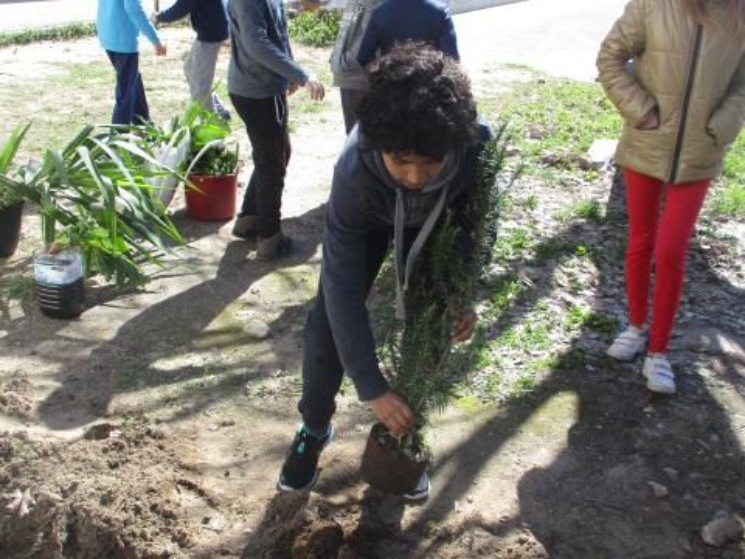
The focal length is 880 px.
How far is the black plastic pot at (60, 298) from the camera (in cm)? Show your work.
Opposite edges: (36, 298), (85, 298)
Physical size ≈ 22.5 cm
Size in pixels = 85 − 36 = 49 px
Depth = focal length × physical size / size in pixels = 880 × 22.5 / 49 = 404.1 cm
